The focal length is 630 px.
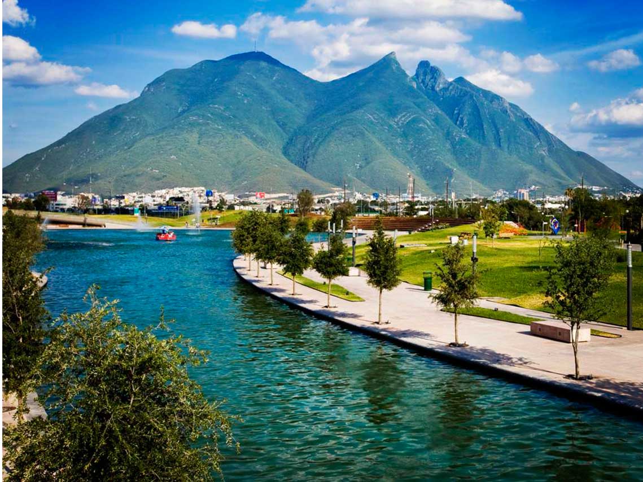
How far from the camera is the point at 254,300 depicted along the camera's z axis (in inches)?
2010

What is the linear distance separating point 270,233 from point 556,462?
44.5m

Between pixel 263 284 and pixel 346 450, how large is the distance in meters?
40.7

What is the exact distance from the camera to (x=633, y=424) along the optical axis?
21.1 metres

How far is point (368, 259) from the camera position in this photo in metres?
39.3

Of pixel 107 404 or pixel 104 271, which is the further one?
pixel 104 271

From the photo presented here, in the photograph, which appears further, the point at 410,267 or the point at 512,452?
the point at 410,267

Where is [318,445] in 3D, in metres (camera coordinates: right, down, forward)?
(-0.11, 6.44, 19.92)

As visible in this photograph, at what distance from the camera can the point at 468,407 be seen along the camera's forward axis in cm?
2345

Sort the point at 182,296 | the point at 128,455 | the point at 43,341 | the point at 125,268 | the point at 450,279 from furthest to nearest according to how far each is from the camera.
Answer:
the point at 125,268
the point at 182,296
the point at 450,279
the point at 43,341
the point at 128,455

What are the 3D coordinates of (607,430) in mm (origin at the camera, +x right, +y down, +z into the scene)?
(9307, 6173, 20636)

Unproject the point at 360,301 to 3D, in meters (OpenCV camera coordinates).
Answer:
(2.91, 4.50, 47.40)

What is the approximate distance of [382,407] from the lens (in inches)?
934

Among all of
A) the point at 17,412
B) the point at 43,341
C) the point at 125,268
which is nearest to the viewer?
the point at 17,412

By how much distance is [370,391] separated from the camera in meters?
25.9

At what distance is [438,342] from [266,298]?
2210 centimetres

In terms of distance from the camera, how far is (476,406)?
23512 millimetres

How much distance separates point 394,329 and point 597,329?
1099cm

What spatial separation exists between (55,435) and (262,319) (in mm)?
31903

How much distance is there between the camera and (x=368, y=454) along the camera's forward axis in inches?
757

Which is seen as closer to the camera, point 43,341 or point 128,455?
point 128,455

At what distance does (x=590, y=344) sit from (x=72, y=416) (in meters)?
27.2

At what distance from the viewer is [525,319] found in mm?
38150
